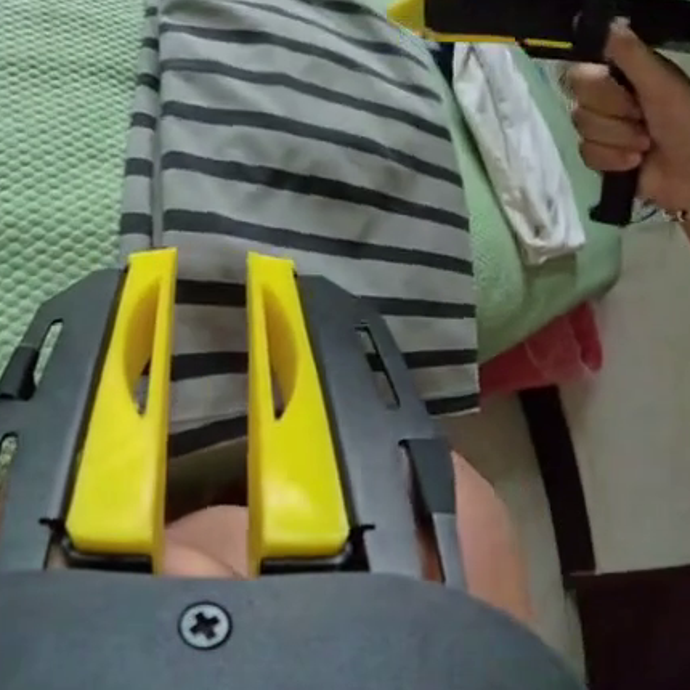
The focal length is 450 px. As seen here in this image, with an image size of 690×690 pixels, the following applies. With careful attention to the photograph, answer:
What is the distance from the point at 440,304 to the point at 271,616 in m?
0.254

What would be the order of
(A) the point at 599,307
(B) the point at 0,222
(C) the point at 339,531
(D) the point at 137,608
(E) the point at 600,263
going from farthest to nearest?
1. (A) the point at 599,307
2. (E) the point at 600,263
3. (B) the point at 0,222
4. (C) the point at 339,531
5. (D) the point at 137,608

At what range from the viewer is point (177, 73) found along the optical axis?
0.651ft

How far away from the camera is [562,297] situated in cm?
57.4

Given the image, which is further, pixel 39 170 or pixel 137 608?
pixel 39 170

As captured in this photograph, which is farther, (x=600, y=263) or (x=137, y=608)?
(x=600, y=263)

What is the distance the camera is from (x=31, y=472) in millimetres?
60

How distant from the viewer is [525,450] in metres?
1.269

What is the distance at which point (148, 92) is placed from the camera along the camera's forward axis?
7.79 inches

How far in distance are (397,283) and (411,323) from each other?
0.025 meters

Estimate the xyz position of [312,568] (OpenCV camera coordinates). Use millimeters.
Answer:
(-4, 36, 69)

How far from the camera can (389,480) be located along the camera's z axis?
7.8 cm

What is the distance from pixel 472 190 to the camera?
0.386m

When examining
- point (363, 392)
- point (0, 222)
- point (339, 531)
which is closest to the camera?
point (339, 531)

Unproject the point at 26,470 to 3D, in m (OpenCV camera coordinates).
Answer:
(-0.050, 0.023, 0.060)

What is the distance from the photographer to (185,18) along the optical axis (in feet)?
0.690

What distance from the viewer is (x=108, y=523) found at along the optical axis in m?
0.060

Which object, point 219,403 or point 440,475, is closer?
point 440,475

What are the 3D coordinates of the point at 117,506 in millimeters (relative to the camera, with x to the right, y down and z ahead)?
(-34, 26, 62)

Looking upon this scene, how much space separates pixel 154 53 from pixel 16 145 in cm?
10.3

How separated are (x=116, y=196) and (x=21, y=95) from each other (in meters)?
0.074

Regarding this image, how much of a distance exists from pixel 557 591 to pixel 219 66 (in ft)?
5.283

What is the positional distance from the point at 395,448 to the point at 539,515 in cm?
140.3
